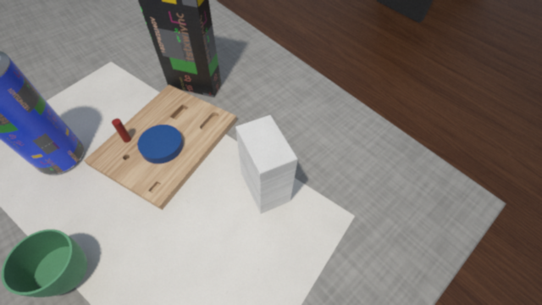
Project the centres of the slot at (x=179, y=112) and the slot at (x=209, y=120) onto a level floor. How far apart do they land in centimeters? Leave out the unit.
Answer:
4.3
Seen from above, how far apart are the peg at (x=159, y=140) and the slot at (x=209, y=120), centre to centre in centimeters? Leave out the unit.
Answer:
6.5
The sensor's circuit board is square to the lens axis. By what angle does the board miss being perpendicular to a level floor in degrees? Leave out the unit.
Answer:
56
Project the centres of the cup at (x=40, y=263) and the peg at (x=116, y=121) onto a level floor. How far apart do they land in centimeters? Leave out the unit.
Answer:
14.9
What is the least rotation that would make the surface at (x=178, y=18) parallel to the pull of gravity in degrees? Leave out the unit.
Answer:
0
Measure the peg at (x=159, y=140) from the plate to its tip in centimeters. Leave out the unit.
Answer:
1.1
